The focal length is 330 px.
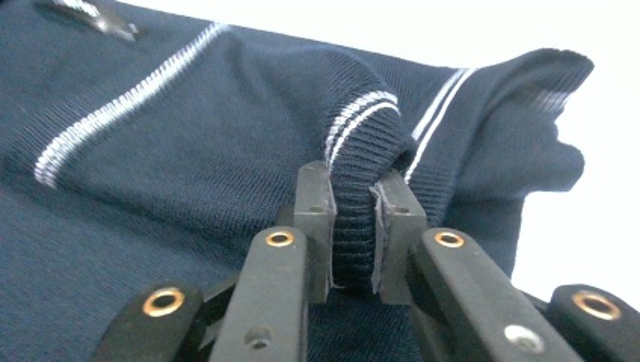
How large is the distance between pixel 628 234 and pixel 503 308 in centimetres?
13.6

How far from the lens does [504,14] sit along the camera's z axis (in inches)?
9.16

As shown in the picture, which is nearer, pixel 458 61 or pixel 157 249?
pixel 157 249

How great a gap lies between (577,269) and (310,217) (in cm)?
12.0

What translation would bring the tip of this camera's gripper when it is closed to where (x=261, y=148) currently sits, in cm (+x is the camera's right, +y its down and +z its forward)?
(-3.6, -2.4, 4.2)

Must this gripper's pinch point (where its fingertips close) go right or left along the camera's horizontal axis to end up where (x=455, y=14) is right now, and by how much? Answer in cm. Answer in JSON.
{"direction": "right", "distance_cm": 8.8}

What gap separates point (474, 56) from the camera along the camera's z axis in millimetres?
207

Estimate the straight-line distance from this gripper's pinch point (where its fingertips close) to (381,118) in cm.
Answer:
3.1

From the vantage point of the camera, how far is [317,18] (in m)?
0.228

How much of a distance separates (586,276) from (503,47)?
151 millimetres

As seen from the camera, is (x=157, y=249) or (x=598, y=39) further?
(x=598, y=39)

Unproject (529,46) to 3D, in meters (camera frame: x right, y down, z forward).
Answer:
(0.138, -0.089, 0.213)

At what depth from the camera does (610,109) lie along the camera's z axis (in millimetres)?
182

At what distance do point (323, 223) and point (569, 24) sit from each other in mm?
256

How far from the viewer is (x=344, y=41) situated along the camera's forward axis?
21.4 cm

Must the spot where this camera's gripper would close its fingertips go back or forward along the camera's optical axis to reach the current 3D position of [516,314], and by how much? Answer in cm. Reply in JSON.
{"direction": "back", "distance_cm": 6.0}

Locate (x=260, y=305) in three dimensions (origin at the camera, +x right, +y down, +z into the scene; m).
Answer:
(-0.010, 0.021, 0.055)

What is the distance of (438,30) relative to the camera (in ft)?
0.724

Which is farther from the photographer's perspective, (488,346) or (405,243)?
(405,243)

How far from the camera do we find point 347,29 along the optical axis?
8.70 inches

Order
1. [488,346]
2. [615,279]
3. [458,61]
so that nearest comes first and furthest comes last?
[488,346]
[615,279]
[458,61]

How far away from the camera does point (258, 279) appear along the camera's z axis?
0.200 ft

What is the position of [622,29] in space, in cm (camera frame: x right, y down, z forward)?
(20.7, -10.4, 22.2)

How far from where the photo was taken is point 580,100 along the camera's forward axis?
18.5 centimetres

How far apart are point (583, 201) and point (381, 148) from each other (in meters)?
0.114

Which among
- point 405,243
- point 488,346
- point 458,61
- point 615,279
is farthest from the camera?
point 458,61

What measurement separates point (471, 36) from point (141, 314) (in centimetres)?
24.1
